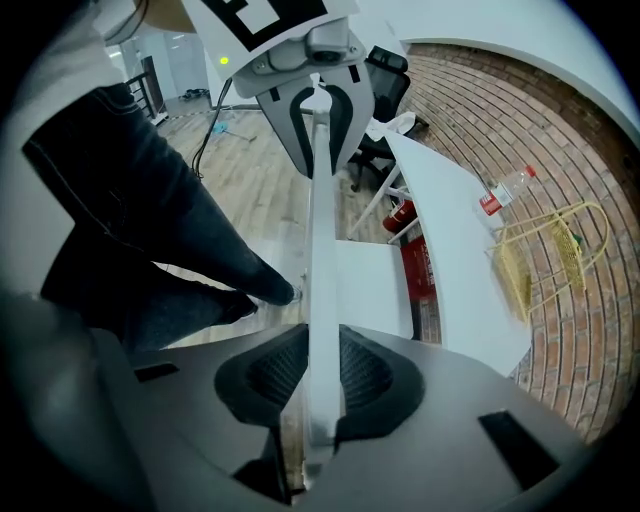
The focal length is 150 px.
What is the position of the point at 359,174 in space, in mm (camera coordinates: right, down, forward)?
(348, -726, 1282)

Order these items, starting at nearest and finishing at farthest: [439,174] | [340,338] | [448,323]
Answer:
1. [340,338]
2. [448,323]
3. [439,174]

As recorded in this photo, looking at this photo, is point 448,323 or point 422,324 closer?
point 448,323

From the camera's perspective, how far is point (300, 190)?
3.820 feet

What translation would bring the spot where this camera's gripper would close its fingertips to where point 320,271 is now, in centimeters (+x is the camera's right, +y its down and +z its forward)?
(0.6, -4.0, 0.3)

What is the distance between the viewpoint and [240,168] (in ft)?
3.776

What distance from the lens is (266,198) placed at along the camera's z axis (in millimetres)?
1077

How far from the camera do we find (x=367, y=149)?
0.935m

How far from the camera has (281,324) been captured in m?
0.789

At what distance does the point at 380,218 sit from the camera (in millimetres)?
1204

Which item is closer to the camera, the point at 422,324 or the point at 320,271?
the point at 320,271

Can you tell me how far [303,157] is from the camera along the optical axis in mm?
142

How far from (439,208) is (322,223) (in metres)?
0.344

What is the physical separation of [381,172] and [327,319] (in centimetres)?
161.0

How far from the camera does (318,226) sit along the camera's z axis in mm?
120

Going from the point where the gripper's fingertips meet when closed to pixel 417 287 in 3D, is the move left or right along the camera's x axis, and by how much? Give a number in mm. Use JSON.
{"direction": "right", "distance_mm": 512}

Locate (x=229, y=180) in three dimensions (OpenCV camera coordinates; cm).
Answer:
(-76.7, -61.0, 108.6)

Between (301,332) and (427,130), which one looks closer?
(301,332)

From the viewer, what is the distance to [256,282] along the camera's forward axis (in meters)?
0.443

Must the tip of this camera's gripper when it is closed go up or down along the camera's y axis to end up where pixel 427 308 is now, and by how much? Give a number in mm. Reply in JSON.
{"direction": "down", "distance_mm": 291}

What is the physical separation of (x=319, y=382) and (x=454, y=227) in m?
0.404

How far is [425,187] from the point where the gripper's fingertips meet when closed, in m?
0.411

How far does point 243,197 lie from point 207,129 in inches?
57.51

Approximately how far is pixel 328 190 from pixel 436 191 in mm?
373

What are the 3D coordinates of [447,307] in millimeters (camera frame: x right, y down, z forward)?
(211, 91, 204)

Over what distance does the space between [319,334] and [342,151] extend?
0.165 meters

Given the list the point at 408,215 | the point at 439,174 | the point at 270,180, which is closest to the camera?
the point at 439,174
